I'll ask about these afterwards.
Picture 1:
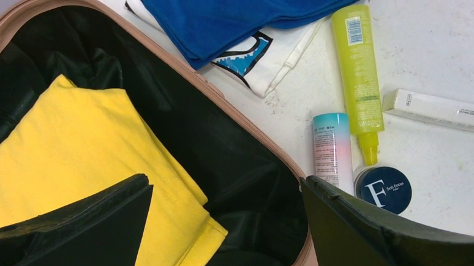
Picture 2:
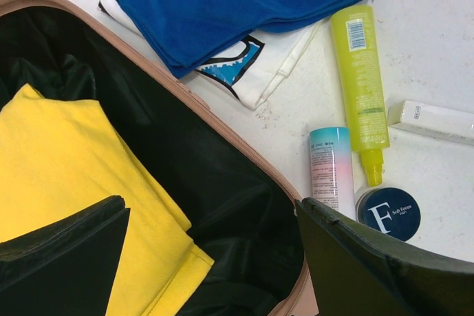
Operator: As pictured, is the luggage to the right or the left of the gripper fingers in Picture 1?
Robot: left
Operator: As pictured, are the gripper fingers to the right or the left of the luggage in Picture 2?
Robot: right
